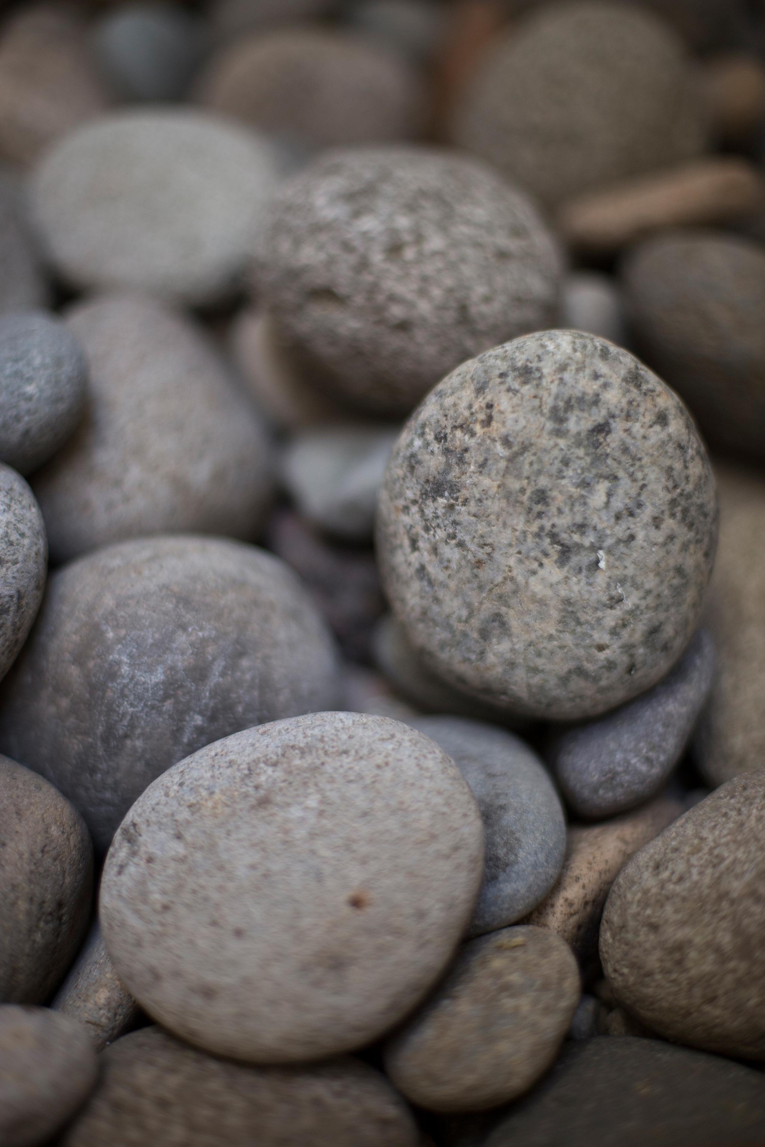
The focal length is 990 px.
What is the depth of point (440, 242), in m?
0.23
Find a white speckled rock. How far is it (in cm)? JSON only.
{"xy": [293, 885], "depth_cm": 16.1}
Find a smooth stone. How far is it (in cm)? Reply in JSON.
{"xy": [550, 527], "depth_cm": 18.4}
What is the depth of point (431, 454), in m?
0.19
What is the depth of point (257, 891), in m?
0.16
